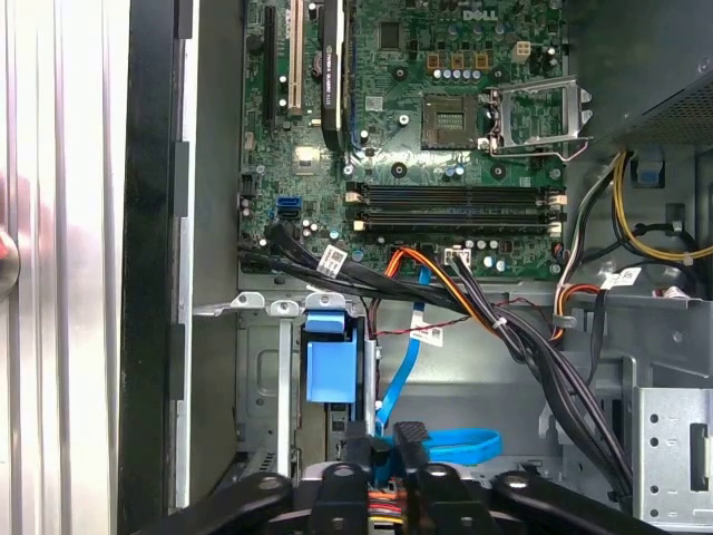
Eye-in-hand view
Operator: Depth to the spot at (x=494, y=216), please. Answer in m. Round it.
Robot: ~0.32 meters
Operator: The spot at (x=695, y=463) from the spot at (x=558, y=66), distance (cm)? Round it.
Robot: ~28 centimeters
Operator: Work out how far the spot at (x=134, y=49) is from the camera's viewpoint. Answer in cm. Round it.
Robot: ~18 centimeters
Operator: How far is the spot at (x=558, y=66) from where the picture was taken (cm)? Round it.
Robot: ~34 centimeters
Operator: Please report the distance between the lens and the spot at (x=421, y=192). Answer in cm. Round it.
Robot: ~33 centimeters
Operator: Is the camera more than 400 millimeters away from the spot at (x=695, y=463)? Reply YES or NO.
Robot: NO
